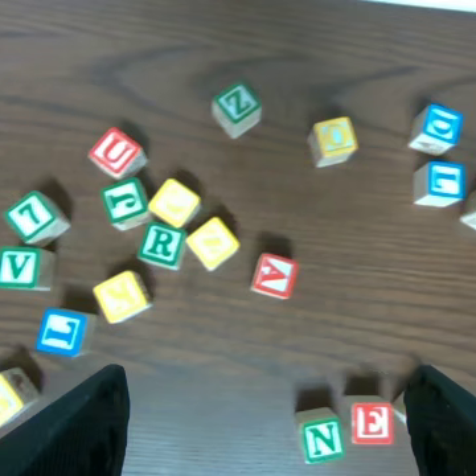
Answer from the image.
> How much do I need to move up or down, in my own frame, to center the gripper on the block seen at (4, 396)?
(A) up: 16.1 centimeters
(B) down: 16.1 centimeters
B
> State the lateral offset of the red-rimmed cube seen at (117, 154) with respect to the gripper tips.
(A) right: 11.6 centimeters
(B) left: 11.6 centimeters
B
> gripper to the block seen at (4, 396): go left or go right?
(A) right
(B) left
B
